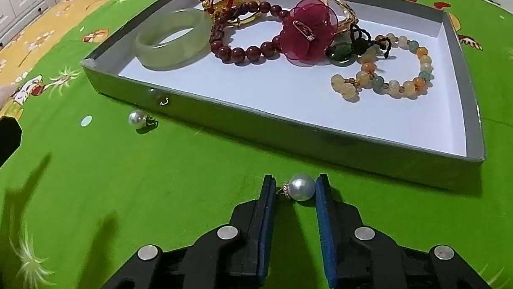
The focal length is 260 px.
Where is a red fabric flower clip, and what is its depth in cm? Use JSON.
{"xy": [310, 24], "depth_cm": 18.0}
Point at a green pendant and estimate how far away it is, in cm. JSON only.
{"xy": [338, 52], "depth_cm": 18.6}
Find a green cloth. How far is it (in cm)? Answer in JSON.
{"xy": [79, 197], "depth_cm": 12.1}
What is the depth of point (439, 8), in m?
0.277
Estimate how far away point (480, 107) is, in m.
0.164
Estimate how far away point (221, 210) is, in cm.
12.2
